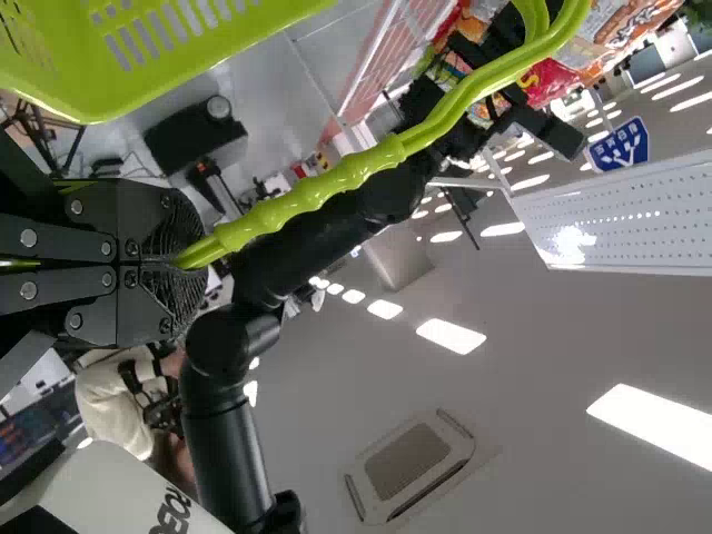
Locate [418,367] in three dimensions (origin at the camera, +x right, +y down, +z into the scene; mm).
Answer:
(545, 900, 3744)

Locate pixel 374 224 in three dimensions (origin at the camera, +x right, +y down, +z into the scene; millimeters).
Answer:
(21, -42, 473)

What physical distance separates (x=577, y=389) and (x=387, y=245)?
12.724 feet

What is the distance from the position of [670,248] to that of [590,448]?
1859 millimetres

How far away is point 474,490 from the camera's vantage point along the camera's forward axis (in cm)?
227.7

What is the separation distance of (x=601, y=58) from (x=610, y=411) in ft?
7.218

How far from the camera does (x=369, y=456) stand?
2995mm

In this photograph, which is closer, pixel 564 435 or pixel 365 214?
pixel 365 214

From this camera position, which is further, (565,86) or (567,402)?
(567,402)

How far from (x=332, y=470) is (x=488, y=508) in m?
1.331

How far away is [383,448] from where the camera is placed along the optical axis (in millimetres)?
2990

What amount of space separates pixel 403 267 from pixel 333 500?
3750 mm

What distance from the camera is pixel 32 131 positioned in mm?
1513

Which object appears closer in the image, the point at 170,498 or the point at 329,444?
the point at 170,498

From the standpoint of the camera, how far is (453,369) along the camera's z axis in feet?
11.202

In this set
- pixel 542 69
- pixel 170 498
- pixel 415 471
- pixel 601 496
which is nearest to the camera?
pixel 170 498

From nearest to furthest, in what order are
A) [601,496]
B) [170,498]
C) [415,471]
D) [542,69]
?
[170,498], [542,69], [601,496], [415,471]

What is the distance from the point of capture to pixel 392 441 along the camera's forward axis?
3007 mm

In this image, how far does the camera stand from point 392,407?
3430mm

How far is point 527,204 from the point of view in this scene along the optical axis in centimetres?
91.4

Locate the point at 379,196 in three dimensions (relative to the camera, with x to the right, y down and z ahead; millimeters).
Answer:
(25, -68, 446)

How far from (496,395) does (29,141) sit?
2.821 meters

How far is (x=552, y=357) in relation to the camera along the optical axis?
113.46 inches
